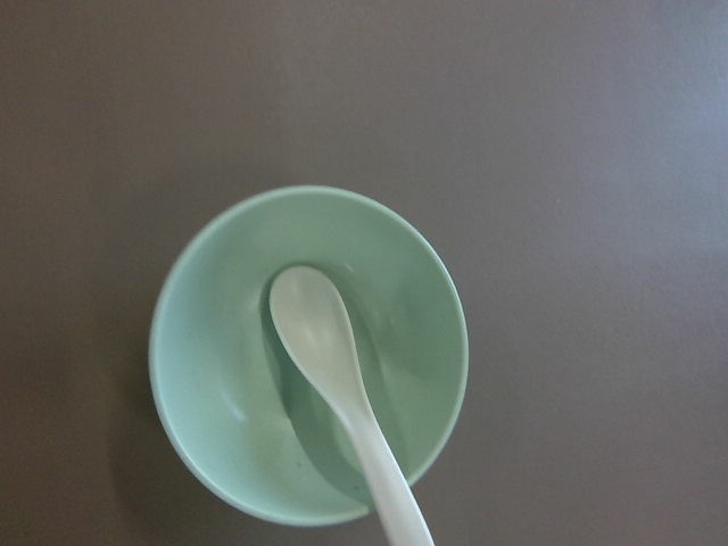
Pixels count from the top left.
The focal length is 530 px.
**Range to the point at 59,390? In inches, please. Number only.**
9.1

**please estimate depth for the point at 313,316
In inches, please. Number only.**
10.4

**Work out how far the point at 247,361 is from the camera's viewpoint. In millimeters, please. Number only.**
253

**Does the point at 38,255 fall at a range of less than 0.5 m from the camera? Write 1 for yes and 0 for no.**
1

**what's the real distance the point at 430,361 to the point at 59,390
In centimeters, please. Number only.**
16.6

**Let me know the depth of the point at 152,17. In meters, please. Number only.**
0.259

